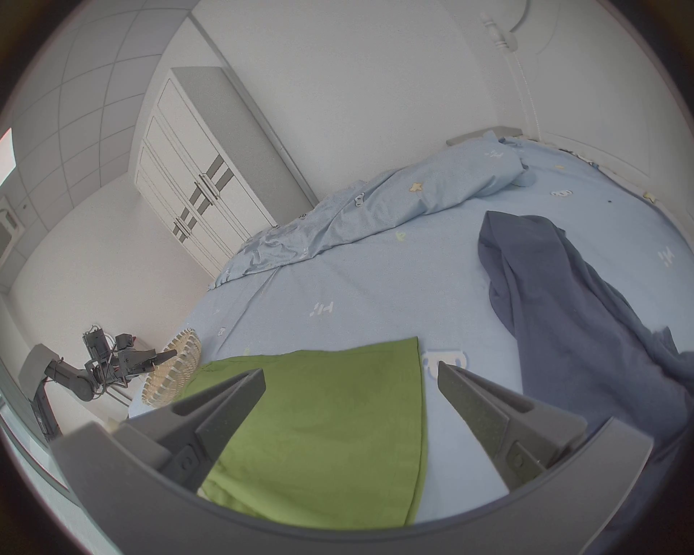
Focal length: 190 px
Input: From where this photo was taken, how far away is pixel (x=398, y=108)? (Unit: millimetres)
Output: 938
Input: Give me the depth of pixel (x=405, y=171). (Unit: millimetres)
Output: 514
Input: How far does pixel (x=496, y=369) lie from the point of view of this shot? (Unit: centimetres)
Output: 14.0
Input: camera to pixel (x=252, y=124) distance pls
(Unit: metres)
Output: 1.126
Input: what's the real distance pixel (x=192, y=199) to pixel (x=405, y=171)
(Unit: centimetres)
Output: 173.1
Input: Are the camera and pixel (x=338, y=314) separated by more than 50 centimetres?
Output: No
